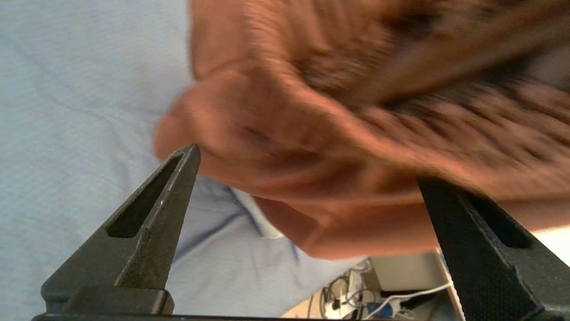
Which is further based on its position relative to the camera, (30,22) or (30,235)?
(30,22)

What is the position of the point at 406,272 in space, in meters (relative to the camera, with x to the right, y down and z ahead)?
(0.447, 0.392, 1.064)

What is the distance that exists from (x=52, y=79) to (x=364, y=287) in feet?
3.807

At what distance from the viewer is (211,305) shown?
0.433 m

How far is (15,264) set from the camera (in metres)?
0.297

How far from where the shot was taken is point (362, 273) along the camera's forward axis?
1.156m

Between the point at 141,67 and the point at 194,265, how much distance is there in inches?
13.59

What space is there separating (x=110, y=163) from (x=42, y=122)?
9.0 centimetres

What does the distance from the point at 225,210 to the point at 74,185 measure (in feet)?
0.675

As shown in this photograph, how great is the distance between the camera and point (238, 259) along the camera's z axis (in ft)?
1.554

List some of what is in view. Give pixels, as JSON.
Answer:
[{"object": "garment", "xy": [320, 147]}]

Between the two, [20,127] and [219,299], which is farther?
[219,299]

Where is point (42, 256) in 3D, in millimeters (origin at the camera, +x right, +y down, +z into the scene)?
(-261, 97, 312)

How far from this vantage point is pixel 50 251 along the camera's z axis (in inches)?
12.51

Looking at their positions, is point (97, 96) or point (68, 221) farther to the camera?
point (97, 96)

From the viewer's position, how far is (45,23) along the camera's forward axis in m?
0.413

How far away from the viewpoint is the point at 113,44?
18.83 inches

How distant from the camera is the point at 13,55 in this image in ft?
1.221
